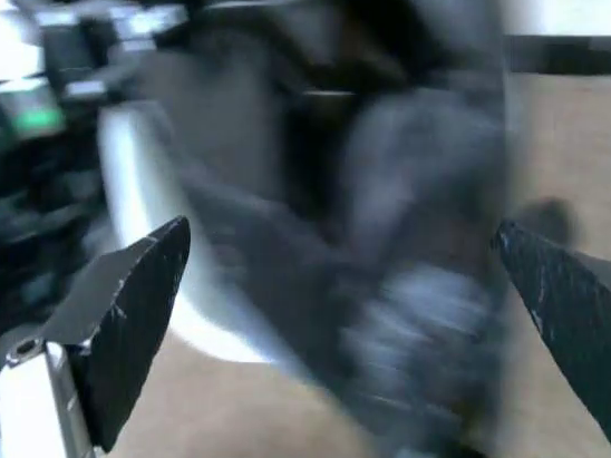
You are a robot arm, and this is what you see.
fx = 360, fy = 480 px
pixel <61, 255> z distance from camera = 32.1 inches.
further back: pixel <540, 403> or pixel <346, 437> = Pixel <346, 437>.
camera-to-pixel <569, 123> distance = 19.9 inches.
